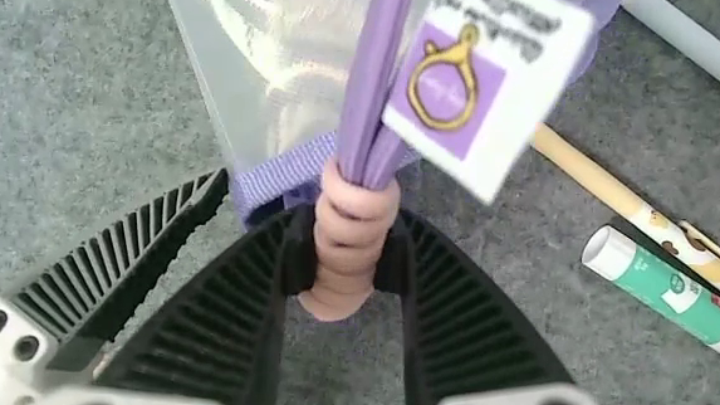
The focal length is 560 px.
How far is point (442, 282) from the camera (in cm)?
10.4
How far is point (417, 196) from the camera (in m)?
0.260
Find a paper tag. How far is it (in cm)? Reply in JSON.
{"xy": [493, 55], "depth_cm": 8.6}
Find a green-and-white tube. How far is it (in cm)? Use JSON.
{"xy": [705, 315], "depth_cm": 23.0}
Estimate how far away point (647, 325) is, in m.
0.251
